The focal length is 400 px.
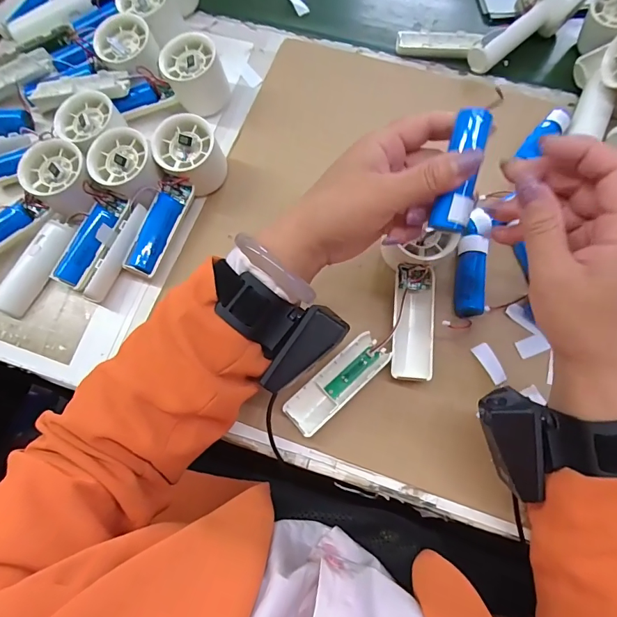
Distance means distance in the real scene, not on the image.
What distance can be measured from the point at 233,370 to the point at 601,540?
0.813 feet

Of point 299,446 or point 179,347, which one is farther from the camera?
point 299,446

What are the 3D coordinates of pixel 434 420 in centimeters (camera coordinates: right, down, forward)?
(10.7, 9.5, 33.8)

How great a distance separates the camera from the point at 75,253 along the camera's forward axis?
359 mm

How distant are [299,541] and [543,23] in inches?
22.80

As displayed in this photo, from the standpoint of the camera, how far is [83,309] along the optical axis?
36.9cm

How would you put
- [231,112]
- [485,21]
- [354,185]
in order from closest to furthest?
[354,185] < [231,112] < [485,21]

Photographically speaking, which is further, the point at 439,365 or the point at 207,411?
the point at 439,365

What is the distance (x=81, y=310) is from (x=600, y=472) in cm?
41.2

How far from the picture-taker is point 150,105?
16.30 inches

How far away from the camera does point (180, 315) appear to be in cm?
25.6

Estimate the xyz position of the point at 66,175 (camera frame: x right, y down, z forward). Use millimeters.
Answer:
(-217, -120, 359)

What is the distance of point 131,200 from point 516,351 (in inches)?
14.49

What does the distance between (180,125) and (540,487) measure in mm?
404

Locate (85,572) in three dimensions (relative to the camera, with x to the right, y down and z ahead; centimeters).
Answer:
(-10.7, 12.7, 19.2)

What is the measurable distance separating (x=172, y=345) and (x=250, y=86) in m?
0.330

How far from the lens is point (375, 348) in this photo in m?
0.336

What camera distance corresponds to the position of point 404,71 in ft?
1.472

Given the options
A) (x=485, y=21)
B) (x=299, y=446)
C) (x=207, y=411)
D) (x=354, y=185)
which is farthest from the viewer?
(x=485, y=21)

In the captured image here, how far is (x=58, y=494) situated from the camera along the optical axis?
0.231 metres

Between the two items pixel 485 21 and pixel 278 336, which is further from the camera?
pixel 485 21

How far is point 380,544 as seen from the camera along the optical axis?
371 millimetres

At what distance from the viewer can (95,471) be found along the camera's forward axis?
0.252 m
